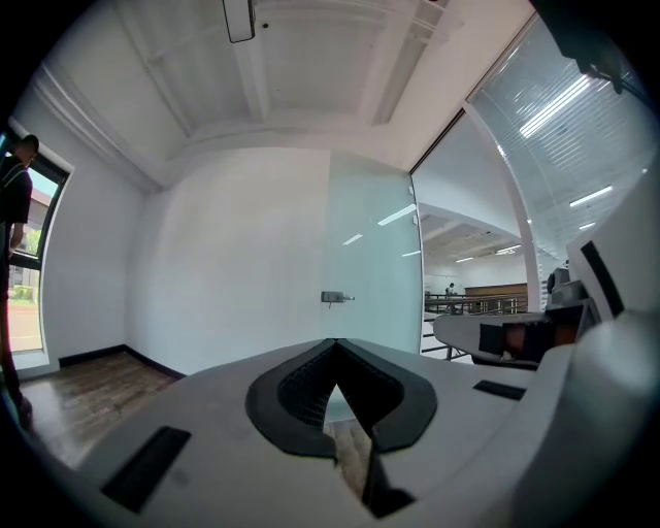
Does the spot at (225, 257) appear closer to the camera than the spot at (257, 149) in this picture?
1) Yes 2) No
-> 1)
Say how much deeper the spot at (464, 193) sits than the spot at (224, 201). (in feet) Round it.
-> 2 ft
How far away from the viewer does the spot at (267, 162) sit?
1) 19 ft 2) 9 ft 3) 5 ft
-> 3)
